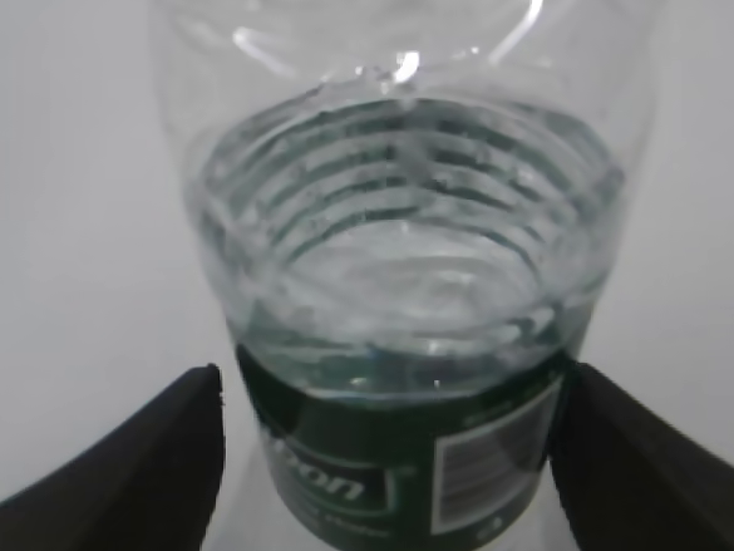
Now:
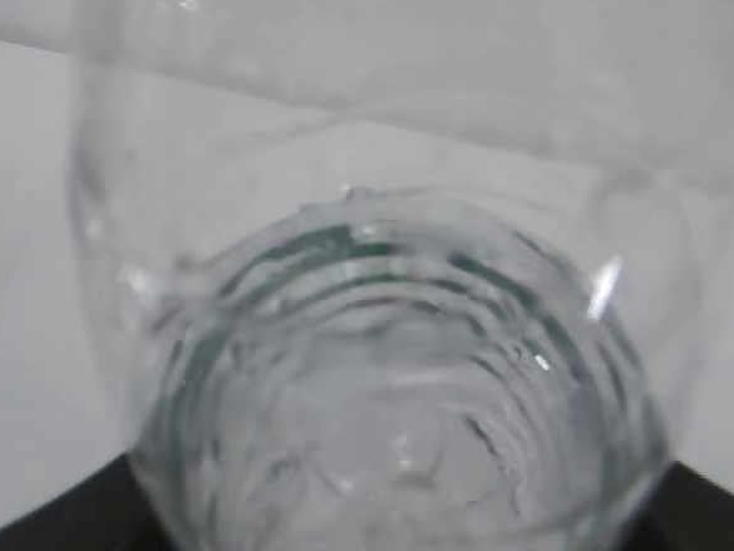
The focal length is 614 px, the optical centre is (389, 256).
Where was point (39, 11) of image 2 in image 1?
out of view
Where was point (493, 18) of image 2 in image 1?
out of view
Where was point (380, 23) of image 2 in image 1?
out of view
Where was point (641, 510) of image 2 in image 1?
on the gripper
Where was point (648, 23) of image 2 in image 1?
out of view
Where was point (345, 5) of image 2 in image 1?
out of view
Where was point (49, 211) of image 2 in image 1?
out of view
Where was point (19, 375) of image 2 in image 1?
out of view
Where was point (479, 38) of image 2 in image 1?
out of view
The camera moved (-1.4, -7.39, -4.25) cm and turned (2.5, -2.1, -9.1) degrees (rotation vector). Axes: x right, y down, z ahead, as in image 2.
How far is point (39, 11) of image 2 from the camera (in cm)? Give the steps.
Match in image 1: out of view, so can't triangulate
Depth ≈ 48.8 cm
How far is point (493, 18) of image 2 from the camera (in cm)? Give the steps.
Match in image 1: out of view, so can't triangulate
Depth ≈ 38.1 cm
